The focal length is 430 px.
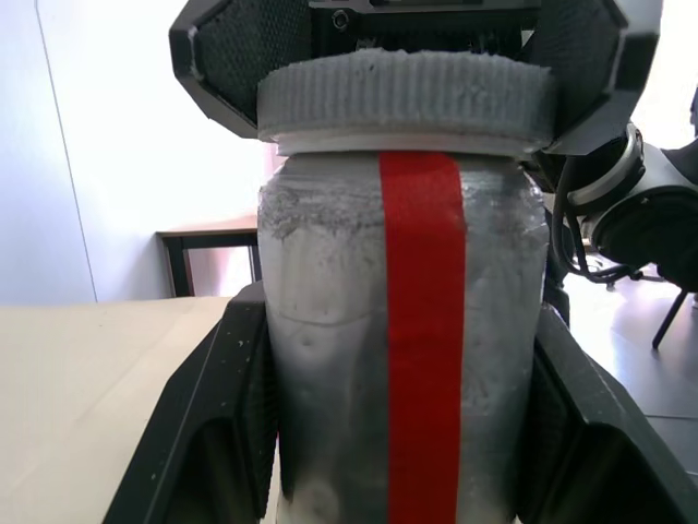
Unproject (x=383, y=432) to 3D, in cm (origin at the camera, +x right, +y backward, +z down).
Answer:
(0.5, -6.1, 2.4)

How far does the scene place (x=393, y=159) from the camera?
0.060m

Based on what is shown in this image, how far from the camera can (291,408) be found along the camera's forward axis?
0.068m

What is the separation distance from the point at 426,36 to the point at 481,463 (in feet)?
0.326

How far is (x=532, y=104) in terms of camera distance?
0.061 meters

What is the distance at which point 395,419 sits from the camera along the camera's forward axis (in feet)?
0.198

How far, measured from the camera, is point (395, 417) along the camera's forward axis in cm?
6.0

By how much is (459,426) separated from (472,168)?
37 mm

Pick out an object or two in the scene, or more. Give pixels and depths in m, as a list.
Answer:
- ribbed lid (402, 97): 0.056 m

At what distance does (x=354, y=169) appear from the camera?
60 millimetres

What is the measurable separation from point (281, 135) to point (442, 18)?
6.7 cm

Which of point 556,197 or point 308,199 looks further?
point 556,197

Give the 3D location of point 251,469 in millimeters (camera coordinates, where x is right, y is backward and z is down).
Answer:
(-14, -63, 31)

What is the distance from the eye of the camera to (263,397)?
68 millimetres

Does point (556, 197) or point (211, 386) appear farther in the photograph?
point (556, 197)

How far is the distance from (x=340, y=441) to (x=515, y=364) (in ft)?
0.092

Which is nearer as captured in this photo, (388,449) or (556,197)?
(388,449)

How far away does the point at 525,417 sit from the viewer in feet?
0.216
